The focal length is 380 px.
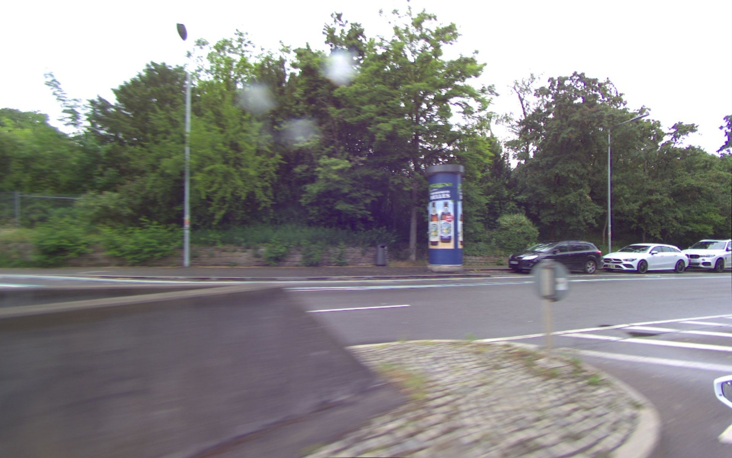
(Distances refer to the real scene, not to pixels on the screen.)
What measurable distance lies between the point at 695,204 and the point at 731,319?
26.8 metres

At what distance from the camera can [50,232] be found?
13666mm

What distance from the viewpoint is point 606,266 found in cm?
1932

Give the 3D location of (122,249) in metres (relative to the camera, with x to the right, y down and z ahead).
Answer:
(-9.46, 0.64, 14.41)

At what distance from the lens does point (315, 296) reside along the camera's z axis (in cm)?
881

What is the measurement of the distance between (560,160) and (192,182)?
64.8 ft

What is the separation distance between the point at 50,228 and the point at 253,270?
7578 millimetres

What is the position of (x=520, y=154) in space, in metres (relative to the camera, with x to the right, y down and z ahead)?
(9.33, -4.54, 23.10)

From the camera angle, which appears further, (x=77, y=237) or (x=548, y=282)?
(x=77, y=237)

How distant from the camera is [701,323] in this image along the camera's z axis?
652 centimetres

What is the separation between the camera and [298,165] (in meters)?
18.1

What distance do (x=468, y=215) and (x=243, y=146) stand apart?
11.4 m

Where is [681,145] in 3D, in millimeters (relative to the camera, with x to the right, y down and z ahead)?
(21555, -5705, 25890)

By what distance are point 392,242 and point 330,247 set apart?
11.4 ft

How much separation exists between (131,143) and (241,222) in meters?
5.99

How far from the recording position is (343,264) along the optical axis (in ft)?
55.1

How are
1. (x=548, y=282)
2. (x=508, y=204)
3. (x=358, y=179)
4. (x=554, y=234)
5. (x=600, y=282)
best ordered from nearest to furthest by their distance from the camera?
(x=548, y=282)
(x=600, y=282)
(x=358, y=179)
(x=508, y=204)
(x=554, y=234)

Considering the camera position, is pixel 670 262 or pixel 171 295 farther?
pixel 670 262

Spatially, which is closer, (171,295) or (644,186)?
(171,295)

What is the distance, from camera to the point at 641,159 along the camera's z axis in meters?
25.7

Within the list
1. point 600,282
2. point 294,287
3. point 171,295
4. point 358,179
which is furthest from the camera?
point 358,179

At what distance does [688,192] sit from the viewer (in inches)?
1018

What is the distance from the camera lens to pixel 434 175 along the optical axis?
49.8ft
